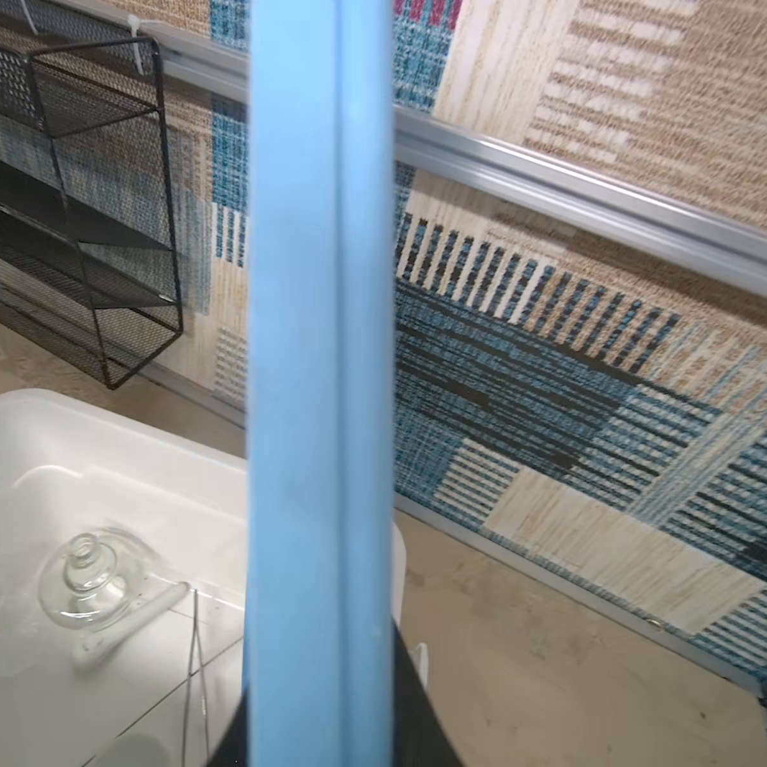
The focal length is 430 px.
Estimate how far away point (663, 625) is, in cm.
51.0
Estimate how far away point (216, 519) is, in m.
0.364
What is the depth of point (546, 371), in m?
0.427
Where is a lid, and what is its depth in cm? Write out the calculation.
Pixel: (91, 576)
Edge pixels: (81, 534), (99, 625)
Size in the image = √((99 - 81)² + (625 - 534)²) = 93 px
True size ≈ 7.7 cm
Distance from the camera = focal length × true size / size in the image = 430 × 7.7 / 93 = 35.6 cm
